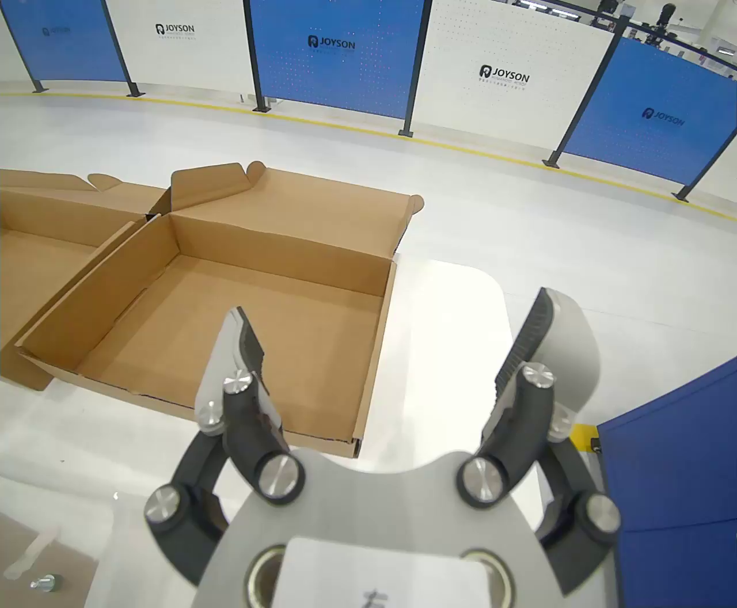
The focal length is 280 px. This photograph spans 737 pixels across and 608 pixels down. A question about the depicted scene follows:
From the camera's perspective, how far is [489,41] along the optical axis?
2159mm

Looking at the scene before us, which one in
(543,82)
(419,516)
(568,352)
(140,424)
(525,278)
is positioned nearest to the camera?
(419,516)

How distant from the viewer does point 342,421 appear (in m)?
0.270

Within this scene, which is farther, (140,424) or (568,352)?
(140,424)

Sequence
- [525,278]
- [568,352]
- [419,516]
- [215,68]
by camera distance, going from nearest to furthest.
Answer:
[419,516] < [568,352] < [525,278] < [215,68]

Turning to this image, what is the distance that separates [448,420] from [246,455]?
26.7cm

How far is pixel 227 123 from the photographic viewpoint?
8.096 ft

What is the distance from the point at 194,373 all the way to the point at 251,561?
292 millimetres

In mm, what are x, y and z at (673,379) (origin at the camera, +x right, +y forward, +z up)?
(1383, 1252, -442)

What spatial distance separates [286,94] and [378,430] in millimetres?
3335

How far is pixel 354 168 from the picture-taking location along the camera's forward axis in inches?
86.90

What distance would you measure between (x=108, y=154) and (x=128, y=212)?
244.8 centimetres

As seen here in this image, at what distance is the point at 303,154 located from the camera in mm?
2258

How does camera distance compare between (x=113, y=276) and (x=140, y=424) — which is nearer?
(x=140, y=424)

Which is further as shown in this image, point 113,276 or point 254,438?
point 113,276

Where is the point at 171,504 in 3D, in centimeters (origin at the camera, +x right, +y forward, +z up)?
(-5.2, 6.0, -5.3)

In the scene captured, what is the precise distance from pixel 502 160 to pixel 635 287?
1.716 meters

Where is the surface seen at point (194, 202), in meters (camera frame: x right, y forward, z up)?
(-0.276, 0.387, 0.126)

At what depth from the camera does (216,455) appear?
76 millimetres

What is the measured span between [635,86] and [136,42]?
15.019 ft

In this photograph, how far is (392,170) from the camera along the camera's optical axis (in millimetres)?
2282

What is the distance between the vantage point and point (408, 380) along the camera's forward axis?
31.6 cm

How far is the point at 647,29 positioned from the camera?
188.0 centimetres
